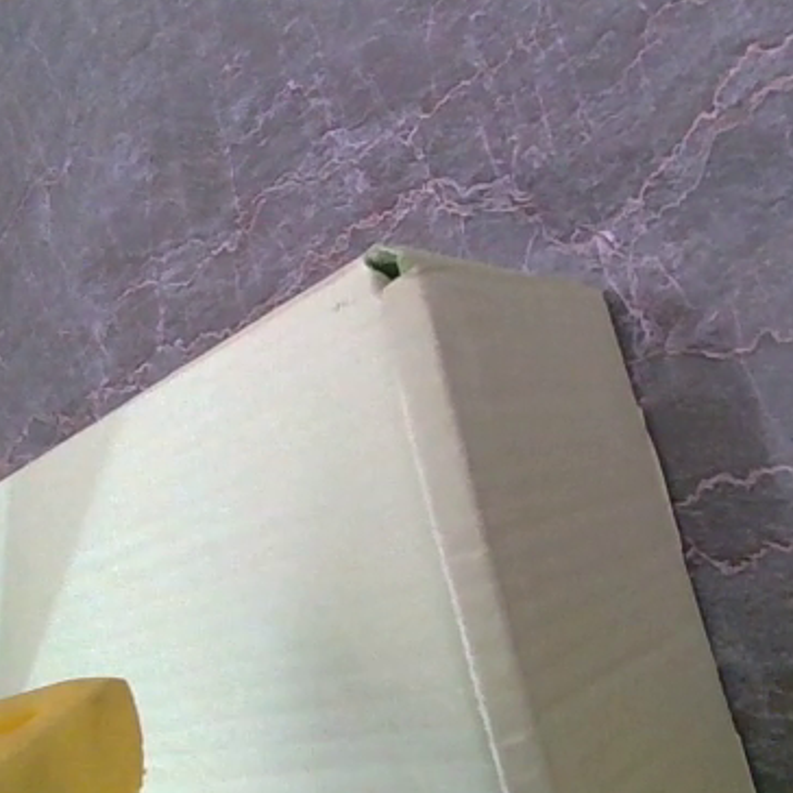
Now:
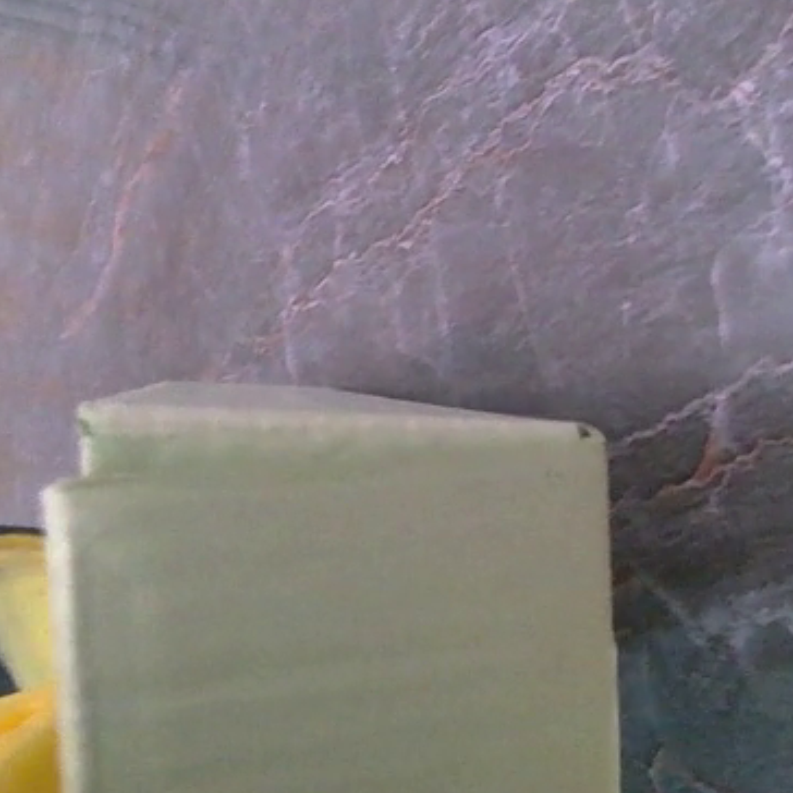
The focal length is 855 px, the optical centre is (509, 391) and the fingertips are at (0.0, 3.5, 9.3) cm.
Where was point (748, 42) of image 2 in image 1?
[608, 192]
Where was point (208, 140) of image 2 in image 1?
out of view
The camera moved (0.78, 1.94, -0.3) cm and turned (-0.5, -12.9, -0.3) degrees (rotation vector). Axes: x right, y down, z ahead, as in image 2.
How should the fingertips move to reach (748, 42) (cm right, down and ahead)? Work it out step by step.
Same point in image 1: (608, 192)
Lens distortion: small
With the camera's turn undone = (608, 192) rotated by (0.5, 12.9, 0.3) degrees = (813, 174)
Shift in y = 174 − 42 = 132 px
Pixels from centre = 174 − 391 = -217 px
Depth = (focal length × move down − pixels from centre × move ahead) / shift = (855 × 1.94 − (-217) × (-0.3)) / 132 = (1658.7 − 65.1) / 132 = 1593.6 / 132 = 12.1 cm
Right of the camera = (x − centre x) × depth / focal length = (748 − 509) × 12.1 / 855 = 3.4 cm
Down from the camera = (y − centre y) × depth / focal length = (42 − 391) × 12.1 / 855 = -4.9 cm
Offset = (right, down, depth) − fingertips = (3.4, -4.9, 12.1) − (0.0, 3.5, 9.3) = (3.4, -8.4, 2.8) cm
Between the fingers? no
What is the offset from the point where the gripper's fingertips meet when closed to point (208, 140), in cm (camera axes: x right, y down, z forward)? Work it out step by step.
Same point in image 1: out of view, so can't triangulate
Depth ≈ 26.7 cm
Right of the camera = (x − centre x) × depth / focal length = (208 − 509) × 26.7 / 855 = -9.4 cm
Down from the camera = (y − centre y) × depth / focal length = (140 − 391) × 26.7 / 855 = -7.8 cm
Offset = (right, down, depth) − fingertips = (-9.4, -7.8, 26.7) − (0.0, 3.5, 9.3) = (-9.4, -11.3, 17.4) cm
Between the fingers? no
